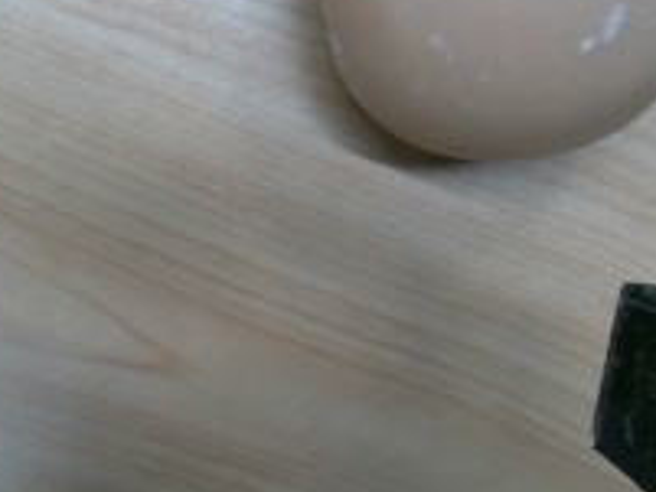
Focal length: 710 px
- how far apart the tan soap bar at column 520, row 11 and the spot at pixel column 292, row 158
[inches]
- ~1.6 inches
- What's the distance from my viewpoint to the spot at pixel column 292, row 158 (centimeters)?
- I'd estimate 11.7 centimeters.
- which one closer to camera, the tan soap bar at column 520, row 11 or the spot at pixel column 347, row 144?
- The tan soap bar at column 520, row 11.
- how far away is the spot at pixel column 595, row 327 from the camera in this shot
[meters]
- Its depth is about 0.130 meters.
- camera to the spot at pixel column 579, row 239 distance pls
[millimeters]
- About 127 millimeters.
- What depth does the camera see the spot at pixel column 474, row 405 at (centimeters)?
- Close to 12.8 centimeters.
